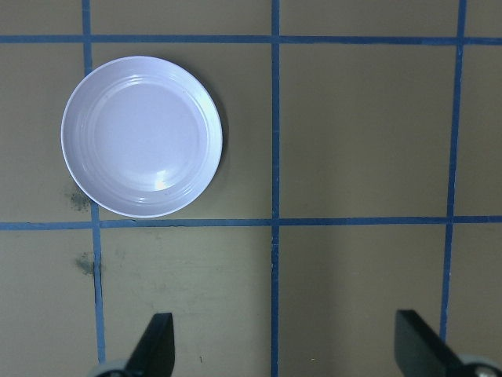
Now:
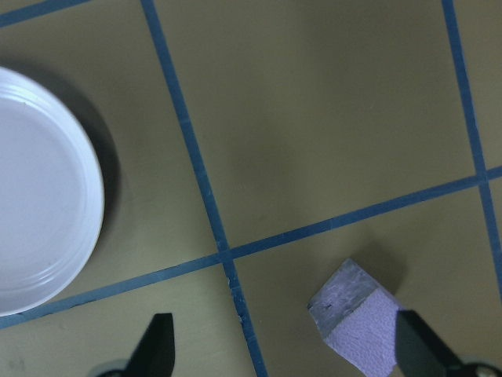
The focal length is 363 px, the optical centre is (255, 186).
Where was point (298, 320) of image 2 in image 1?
[308, 277]
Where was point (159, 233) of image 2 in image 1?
[238, 195]
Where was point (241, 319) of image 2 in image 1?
[273, 266]
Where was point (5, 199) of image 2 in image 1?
[151, 146]
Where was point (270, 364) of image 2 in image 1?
[281, 301]
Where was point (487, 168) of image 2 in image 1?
[454, 215]
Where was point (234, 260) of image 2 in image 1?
[279, 226]
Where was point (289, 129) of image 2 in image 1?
[338, 155]
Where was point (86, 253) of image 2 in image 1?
[195, 193]
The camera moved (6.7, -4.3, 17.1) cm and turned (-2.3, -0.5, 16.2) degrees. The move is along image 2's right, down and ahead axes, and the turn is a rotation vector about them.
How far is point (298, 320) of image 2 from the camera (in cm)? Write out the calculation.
Match in image 1: (308, 277)
Lens distortion: small
With the camera's turn undone = (308, 277) rotated by (2.3, 0.5, -16.2) degrees = (332, 243)
Disparity in y = 243 − 320 = -77 px
Pixels from centre = 243 − 186 = 57 px
Depth = (focal length × move down − pixels from centre × move ahead) / disparity = (363 × (-4.3) − 57 × 17.1) / (-77) = (-1560.9 − 974.7) / (-77) = -2535.6 / (-77) = 32.9 cm
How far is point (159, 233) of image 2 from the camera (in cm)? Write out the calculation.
Match in image 1: (238, 195)
Lens distortion: small
With the camera's turn undone = (238, 195) rotated by (2.3, 0.5, -16.2) degrees = (242, 185)
Disparity in x = 242 − 159 = 83 px
Pixels from centre = 242 − 255 = -13 px
Depth = (focal length × move right − pixels from centre × move ahead) / disparity = (363 × 6.7 − (-13) × 17.1) / 83 = (2432.1 − (-222.3)) / 83 = 2654.4 / 83 = 32.0 cm
